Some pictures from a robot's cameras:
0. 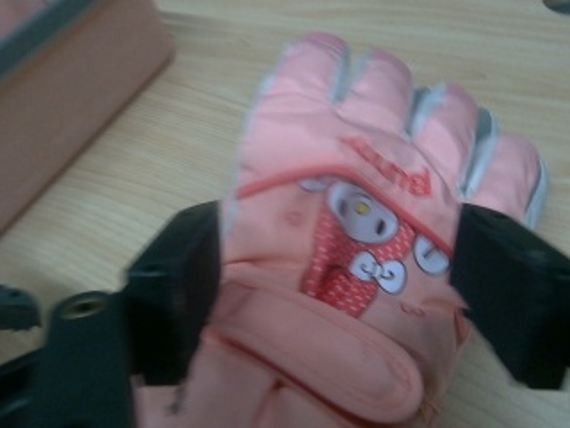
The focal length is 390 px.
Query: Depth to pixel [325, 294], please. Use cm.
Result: Roughly 11.7 centimetres.
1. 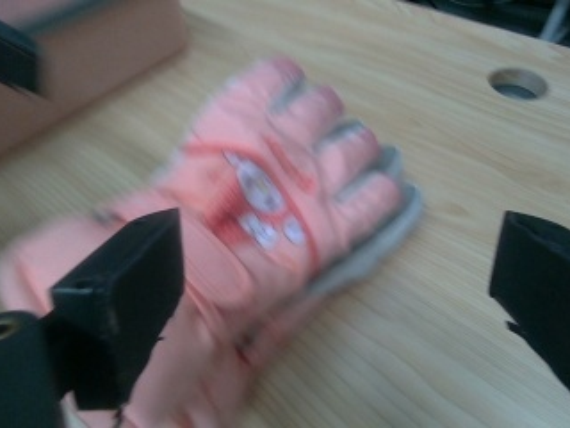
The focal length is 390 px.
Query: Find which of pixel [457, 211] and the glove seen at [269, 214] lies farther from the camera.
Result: Pixel [457, 211].
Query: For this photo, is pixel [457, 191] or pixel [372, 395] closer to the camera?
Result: Pixel [372, 395].
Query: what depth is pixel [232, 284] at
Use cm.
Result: Roughly 15.4 centimetres.
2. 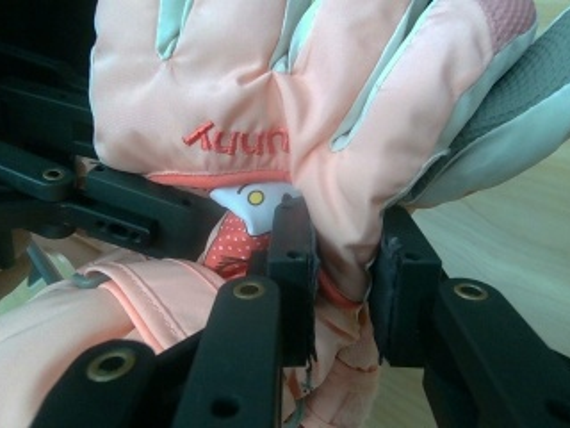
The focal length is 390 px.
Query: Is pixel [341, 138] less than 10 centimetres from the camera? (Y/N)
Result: Y.
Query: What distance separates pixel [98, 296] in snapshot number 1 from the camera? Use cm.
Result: Roughly 6.3 centimetres.
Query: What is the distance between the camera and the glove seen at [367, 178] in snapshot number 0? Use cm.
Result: Roughly 14.1 centimetres.
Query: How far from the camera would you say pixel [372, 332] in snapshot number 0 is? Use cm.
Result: Roughly 9.5 centimetres.
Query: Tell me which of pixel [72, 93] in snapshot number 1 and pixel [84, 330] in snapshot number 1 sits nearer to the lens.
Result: Pixel [84, 330] in snapshot number 1.
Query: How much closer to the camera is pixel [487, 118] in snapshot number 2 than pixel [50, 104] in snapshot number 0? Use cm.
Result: 17.7 centimetres.
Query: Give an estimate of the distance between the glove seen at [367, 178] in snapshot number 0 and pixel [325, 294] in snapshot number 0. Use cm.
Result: Roughly 4.8 centimetres.
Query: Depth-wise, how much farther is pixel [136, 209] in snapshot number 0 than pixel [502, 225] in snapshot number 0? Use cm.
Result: Roughly 16.7 centimetres.
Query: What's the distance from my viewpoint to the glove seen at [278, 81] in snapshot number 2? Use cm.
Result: Roughly 8.4 centimetres.
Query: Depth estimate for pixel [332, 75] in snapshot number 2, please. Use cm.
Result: Roughly 8.0 centimetres.
